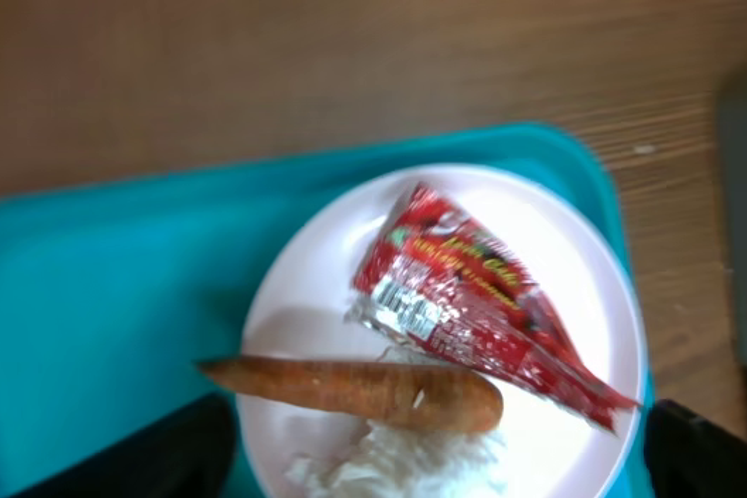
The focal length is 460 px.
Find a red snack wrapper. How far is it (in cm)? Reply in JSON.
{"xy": [450, 297], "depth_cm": 20.1}
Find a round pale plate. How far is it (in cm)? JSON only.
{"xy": [563, 457], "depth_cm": 23.0}
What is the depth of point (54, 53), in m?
0.200
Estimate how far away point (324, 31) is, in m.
0.224
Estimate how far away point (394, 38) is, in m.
0.231
